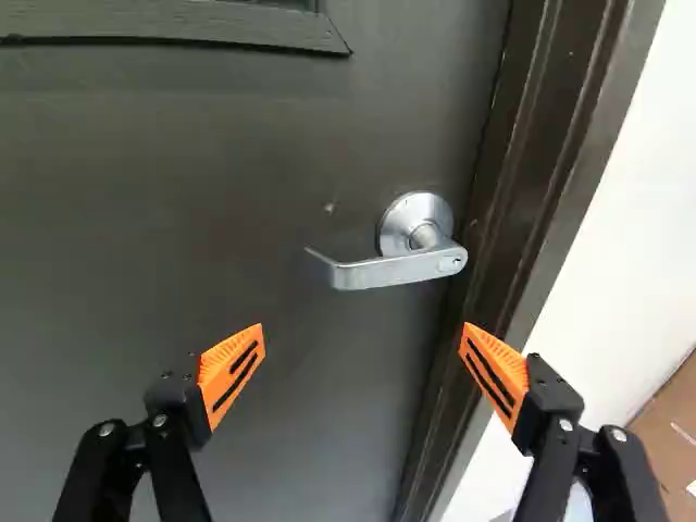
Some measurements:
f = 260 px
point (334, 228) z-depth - 24.8 centimetres
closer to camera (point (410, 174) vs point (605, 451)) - Point (605, 451)
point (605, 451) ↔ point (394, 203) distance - 21.5 centimetres
